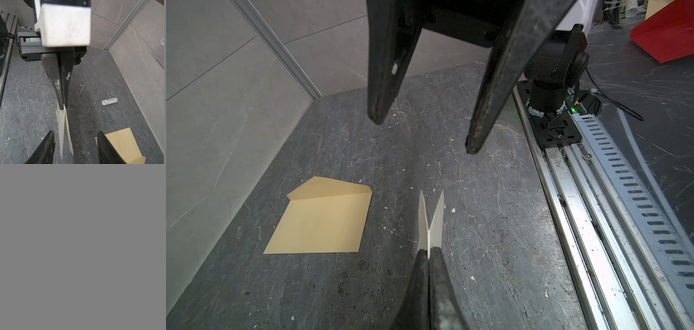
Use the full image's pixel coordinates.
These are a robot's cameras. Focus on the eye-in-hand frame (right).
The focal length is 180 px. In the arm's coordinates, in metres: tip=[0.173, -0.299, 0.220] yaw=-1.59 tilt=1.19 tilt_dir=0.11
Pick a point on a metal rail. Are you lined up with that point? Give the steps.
Metal rail: at (591, 229)
Going straight down, the gripper lands at: (474, 300)
Error right in the picture ≈ 0.172 m
Error up in the picture ≈ 0.069 m
Picture right, in the arm's axes = (cos(yaw), sin(yaw)) = (cos(-1.59), sin(-1.59)) = (-0.019, -1.000)
Picture up, in the arm's axes = (-sin(yaw), cos(yaw)) = (1.000, -0.019)
Move = error right × picture right + error up × picture up = 0.172 × (-0.019, -1.000) + 0.069 × (1.000, -0.019) = (0.066, -0.173) m
Goal = tip + move = (0.173, -0.299) + (0.066, -0.173) = (0.239, -0.472) m
Length of the move = √(0.066² + (-0.173)²) = 0.185 m
Lined up (within 0.02 m)? 0.185 ≥ 0.02, so no
